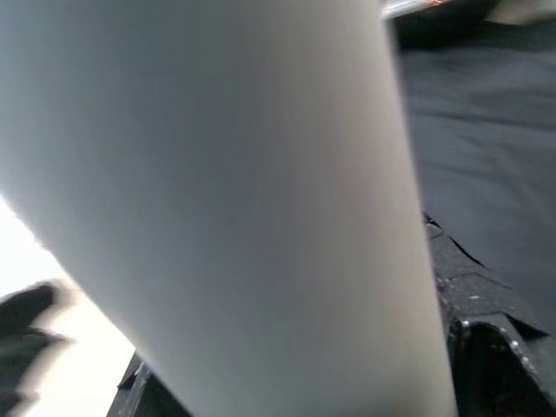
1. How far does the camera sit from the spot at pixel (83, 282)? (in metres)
0.054 metres
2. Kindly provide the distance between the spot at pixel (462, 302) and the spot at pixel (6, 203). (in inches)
2.8 inches
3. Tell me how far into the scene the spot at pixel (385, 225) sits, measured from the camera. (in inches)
2.1 inches
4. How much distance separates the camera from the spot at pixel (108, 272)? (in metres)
0.051 metres
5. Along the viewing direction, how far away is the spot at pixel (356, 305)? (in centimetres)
5.5 centimetres
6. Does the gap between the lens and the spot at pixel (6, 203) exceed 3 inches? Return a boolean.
false
